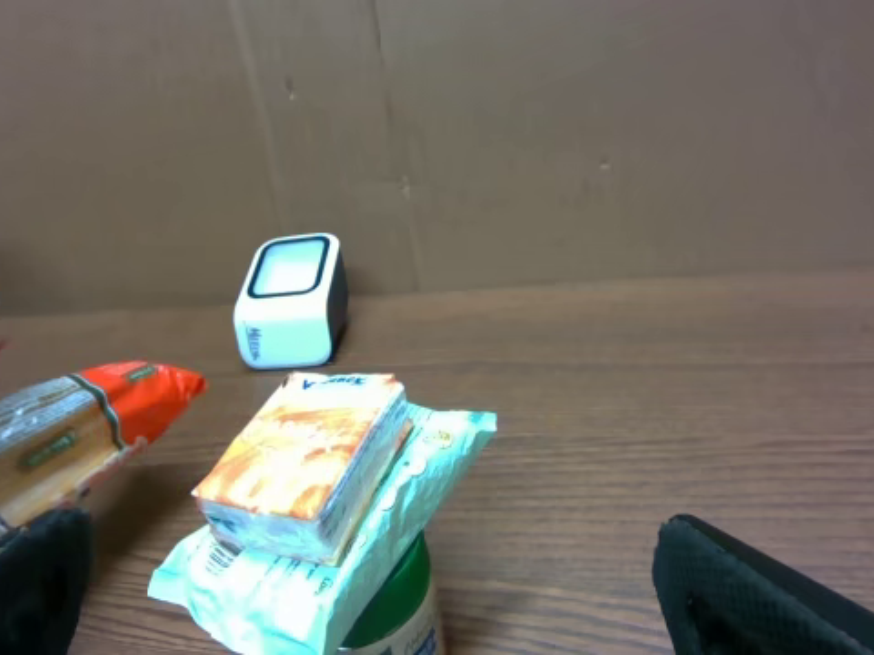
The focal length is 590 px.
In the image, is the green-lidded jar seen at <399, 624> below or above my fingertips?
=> below
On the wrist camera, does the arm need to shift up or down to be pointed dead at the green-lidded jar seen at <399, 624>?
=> down
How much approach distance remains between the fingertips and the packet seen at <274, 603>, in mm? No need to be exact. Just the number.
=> 62
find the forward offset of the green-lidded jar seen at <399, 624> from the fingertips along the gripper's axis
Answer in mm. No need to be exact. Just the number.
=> 78
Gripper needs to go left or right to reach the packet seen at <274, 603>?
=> left
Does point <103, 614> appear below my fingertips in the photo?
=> yes
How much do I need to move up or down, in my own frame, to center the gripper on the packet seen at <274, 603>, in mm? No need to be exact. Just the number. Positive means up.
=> -87
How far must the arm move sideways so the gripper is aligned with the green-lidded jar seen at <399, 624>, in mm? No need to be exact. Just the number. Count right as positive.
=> +8
